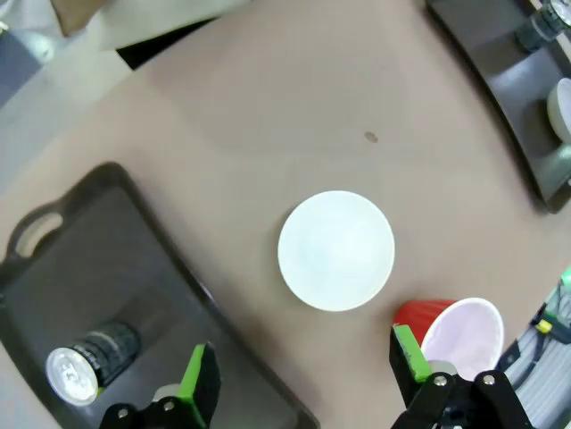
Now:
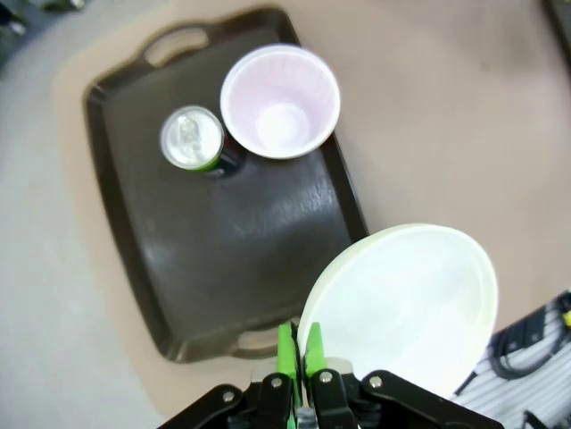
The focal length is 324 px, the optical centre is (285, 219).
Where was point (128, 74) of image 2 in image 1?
[8, 272]
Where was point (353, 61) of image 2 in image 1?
[213, 197]
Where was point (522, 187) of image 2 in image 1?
[446, 258]
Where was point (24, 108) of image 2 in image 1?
out of view
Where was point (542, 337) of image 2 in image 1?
[519, 354]
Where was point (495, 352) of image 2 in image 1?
hidden
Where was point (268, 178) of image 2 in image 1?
[168, 353]
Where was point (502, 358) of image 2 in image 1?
hidden
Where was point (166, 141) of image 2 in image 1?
[51, 381]
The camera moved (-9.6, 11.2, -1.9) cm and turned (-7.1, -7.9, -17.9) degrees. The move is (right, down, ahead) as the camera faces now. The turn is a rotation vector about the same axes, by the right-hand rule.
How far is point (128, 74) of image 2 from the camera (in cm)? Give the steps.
Same point in image 1: (8, 272)
Lens distortion: too large to triangulate
Estimated depth ≈ 35.7 cm
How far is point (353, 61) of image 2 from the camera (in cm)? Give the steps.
Same point in image 1: (213, 197)
Lens distortion: too large to triangulate
Estimated depth ≈ 35.4 cm
